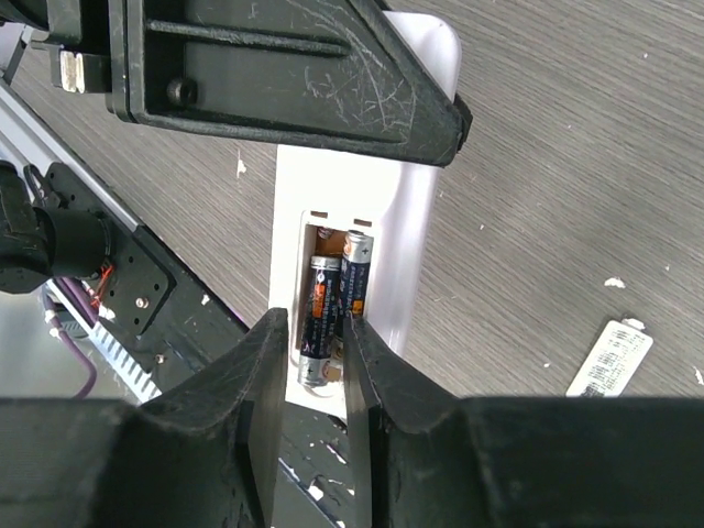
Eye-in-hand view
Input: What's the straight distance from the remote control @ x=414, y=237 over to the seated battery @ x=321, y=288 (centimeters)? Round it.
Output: 3 cm.
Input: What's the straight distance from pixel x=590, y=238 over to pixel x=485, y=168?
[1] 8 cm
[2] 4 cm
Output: 1
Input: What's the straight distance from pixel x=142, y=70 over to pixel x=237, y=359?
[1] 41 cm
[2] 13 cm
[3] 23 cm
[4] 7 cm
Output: 4
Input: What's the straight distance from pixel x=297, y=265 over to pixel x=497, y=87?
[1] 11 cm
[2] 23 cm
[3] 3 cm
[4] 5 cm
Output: 2
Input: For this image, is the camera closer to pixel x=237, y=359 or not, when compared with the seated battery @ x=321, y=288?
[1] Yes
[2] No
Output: 1
